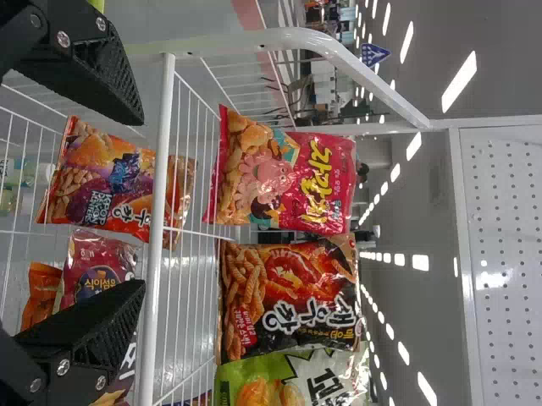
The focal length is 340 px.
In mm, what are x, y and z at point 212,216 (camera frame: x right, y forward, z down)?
(-85, 462, 21)

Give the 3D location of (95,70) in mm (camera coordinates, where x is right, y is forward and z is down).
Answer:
(-63, 116, -46)

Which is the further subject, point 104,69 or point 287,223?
point 287,223

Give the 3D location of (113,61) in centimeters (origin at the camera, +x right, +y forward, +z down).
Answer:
(-6.2, 12.7, -5.4)

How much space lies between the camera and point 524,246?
1.555ft

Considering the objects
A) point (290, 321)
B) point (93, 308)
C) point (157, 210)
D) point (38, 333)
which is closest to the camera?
point (38, 333)

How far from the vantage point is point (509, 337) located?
0.460 m

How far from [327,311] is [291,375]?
0.102m

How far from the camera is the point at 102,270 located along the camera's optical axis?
0.463 m

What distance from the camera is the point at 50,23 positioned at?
0.320 ft

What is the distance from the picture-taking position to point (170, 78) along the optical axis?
33.6cm

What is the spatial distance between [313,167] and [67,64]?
1.362ft

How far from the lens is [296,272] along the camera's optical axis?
46.2 cm

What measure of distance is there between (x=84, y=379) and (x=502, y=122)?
23.84 inches

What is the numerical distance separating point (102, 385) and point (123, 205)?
44.9 centimetres

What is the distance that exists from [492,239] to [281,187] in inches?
12.50

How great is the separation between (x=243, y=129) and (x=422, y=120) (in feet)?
0.879

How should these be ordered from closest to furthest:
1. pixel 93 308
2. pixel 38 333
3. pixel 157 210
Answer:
pixel 38 333, pixel 93 308, pixel 157 210

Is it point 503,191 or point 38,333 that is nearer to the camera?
point 38,333

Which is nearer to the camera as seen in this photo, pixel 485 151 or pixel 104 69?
pixel 104 69

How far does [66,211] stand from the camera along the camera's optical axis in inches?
20.12

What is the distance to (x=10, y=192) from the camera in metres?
0.611

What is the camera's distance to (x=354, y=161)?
0.562 metres
